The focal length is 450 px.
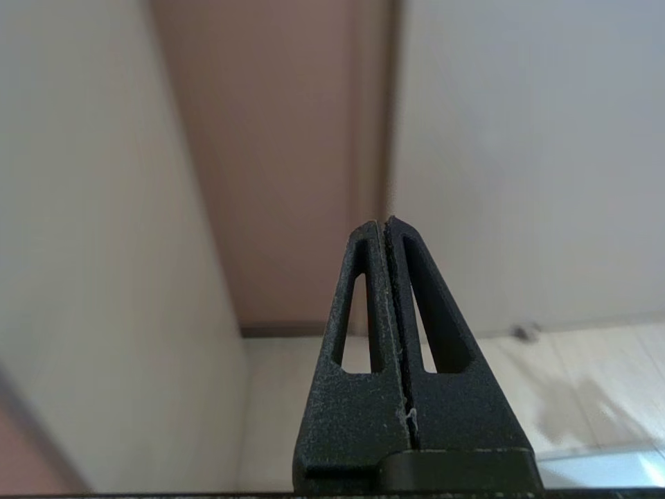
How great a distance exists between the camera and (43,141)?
11.30 inches

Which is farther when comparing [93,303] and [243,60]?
[243,60]

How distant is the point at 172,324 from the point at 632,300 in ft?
2.913

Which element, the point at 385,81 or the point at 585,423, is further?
the point at 585,423

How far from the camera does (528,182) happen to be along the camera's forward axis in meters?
0.677

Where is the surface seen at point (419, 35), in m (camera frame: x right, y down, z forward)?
(0.102, -0.250, 0.526)

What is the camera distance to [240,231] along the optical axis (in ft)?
2.583

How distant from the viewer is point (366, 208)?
2.391 feet

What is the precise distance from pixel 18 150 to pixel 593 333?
103.2 cm

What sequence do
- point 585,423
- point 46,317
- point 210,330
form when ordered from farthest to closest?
1. point 585,423
2. point 210,330
3. point 46,317

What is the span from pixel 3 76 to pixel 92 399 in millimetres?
223

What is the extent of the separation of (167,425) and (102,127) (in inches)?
12.19

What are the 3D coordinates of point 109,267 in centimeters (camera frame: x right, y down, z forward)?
(-18.1, 1.5, 36.8)

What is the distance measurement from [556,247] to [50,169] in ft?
2.469

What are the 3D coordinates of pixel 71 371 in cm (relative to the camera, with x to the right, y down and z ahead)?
(-17.8, 8.4, 30.8)

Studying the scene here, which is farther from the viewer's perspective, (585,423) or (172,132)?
(585,423)

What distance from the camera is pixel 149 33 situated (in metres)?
0.479

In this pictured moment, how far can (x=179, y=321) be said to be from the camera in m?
0.536

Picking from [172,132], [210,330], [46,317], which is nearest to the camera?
[46,317]

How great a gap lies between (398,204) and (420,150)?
0.323 ft

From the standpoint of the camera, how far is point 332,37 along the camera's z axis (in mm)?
570

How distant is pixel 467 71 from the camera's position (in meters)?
0.555

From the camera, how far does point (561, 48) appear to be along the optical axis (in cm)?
53.9
